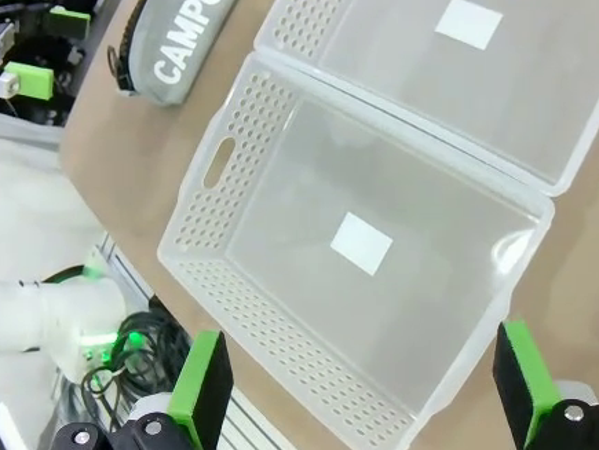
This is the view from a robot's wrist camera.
Estimate how far from the lens point (293, 130) is. Report lengths in inches. Answer in JSON. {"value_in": 18.6}
Checking: how far is point (137, 288) from my camera right now? Report lengths in inches. Answer in JSON. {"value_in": 31.7}
What is the distance between the camera and point (482, 416)? Report lengths in inches. Answer in JSON. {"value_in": 13.6}
Can you see whether point (548, 346) or point (525, 253) is farther from the camera? Answer in JSON. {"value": "point (548, 346)"}
Of the two, point (114, 359) and point (493, 220), which is closest to the camera? Answer in JSON. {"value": "point (493, 220)"}
Roughly how far is point (525, 253) from point (548, 346) in the actual scene? Report lengths in inches. Answer in JSON. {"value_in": 3.9}
